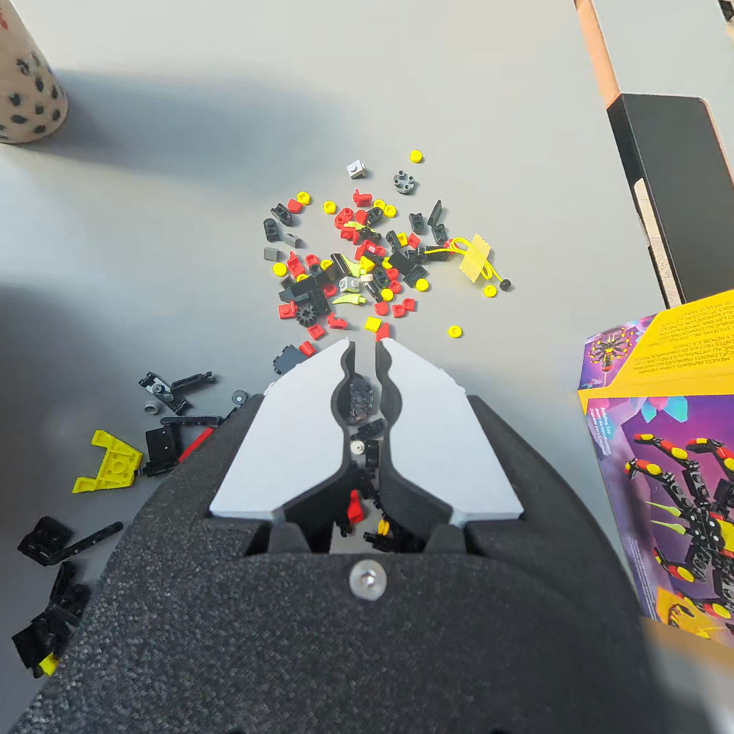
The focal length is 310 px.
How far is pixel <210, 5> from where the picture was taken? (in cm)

21.9 centimeters

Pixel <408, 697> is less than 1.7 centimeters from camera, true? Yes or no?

No

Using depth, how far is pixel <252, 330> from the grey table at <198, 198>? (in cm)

9.2 centimeters

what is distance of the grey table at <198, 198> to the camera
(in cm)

19.4 centimeters

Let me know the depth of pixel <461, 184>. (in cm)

22.8 centimeters

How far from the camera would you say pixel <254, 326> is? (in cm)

18.6 centimeters

